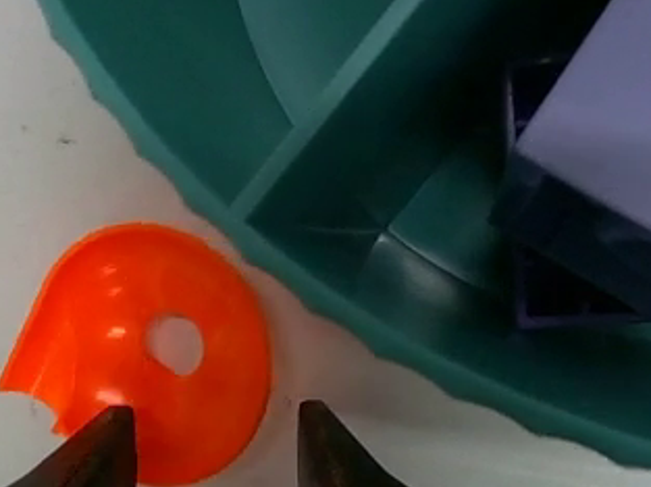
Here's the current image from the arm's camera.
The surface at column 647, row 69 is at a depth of 6.7cm.
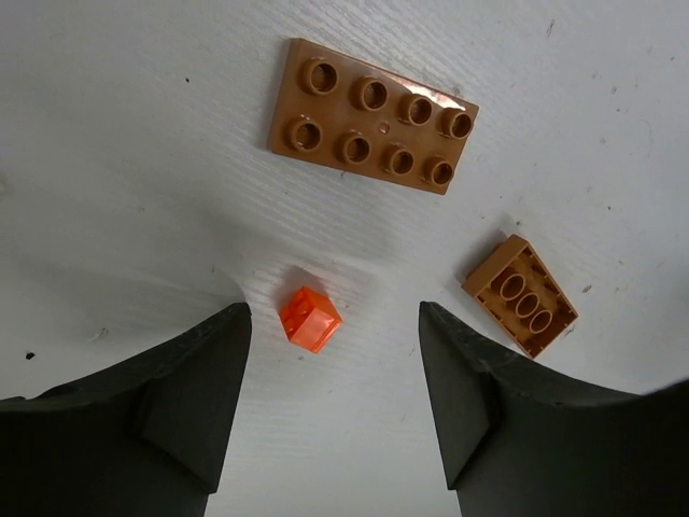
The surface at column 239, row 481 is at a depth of 19.0cm.
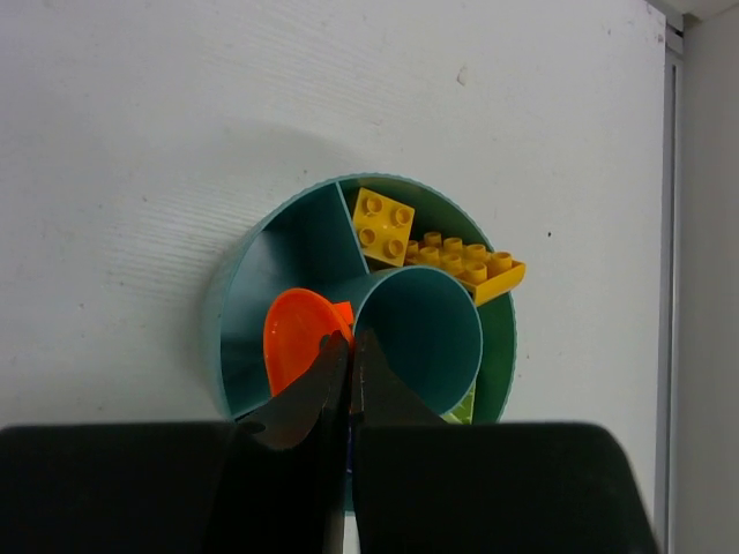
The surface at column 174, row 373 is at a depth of 24.6cm.
